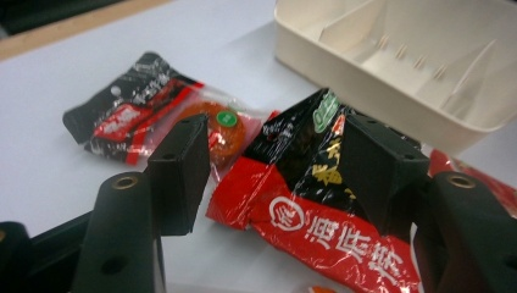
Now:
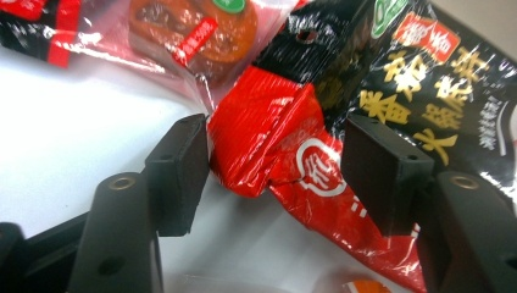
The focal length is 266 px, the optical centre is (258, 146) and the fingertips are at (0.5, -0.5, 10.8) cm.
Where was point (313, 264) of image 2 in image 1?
[288, 281]
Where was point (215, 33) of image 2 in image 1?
[219, 139]
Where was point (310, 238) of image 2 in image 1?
[284, 262]
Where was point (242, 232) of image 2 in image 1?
[234, 259]
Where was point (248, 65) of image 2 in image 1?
[239, 156]
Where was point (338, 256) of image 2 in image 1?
[304, 274]
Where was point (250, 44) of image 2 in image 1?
[241, 144]
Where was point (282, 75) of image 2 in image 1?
[258, 160]
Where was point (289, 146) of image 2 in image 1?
[264, 200]
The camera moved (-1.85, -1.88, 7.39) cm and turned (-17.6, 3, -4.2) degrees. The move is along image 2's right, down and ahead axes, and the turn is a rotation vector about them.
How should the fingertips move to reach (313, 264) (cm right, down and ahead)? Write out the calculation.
Same point in image 1: (288, 281)
Lens distortion: small
Corrected for the turn = (288, 281) rotated by (17.6, -3, 4.2) degrees = (266, 190)
Parallax in y = 190 − 264 = -74 px
Pixels from centre = 190 − 146 = 44 px
Depth = (focal length × move down − pixels from centre × move ahead) ÷ parallax = (266 × (-1.88) − 44 × 7.39) ÷ (-74) = (-500.08 − 325.16) ÷ (-74) = -825.24 ÷ (-74) = 11.2 cm
Right of the camera = (x − centre x) × depth ÷ focal length = (313 − 258) × 11.2 ÷ 266 = 2.3 cm
Down from the camera = (y − centre y) × depth ÷ focal length = (264 − 146) × 11.2 ÷ 266 = 5.0 cm
Offset = (right, down, depth) − fingertips = (2.3, 5.0, 11.2) − (0.5, -0.5, 10.8) = (1.8, 5.5, 0.4) cm
Between the fingers? no
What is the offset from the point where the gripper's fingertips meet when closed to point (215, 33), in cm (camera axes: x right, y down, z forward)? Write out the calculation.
Same point in image 1: (219, 139)
Lens distortion: small
Corrected for the turn = (219, 139) rotated by (17.6, -3, 4.2) degrees = (206, 50)
Parallax in y = 50 − 33 = 17 px
Pixels from centre = 50 − 146 = -96 px
Depth = (focal length × move down − pixels from centre × move ahead) ÷ parallax = (266 × (-1.88) − (-96) × 7.39) ÷ 17 = (-500.08 − (-709.44)) ÷ 17 = 209.36 ÷ 17 = 12.3 cm
Right of the camera = (x − centre x) × depth ÷ focal length = (215 − 258) × 12.3 ÷ 266 = -2.0 cm
Down from the camera = (y − centre y) × depth ÷ focal length = (33 − 146) × 12.3 ÷ 266 = -5.2 cm
Offset = (right, down, depth) − fingertips = (-2.0, -5.2, 12.3) − (0.5, -0.5, 10.8) = (-2.5, -4.7, 1.5) cm
Between the fingers? no
